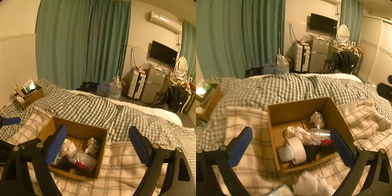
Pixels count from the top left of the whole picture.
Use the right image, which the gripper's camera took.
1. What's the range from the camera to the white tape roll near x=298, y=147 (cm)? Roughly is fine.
22
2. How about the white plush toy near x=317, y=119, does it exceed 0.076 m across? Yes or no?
No
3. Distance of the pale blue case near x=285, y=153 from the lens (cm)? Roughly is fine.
23
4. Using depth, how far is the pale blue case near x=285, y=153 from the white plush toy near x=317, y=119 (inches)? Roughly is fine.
7
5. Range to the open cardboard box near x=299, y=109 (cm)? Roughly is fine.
32
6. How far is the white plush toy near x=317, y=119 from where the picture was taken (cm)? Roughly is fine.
33
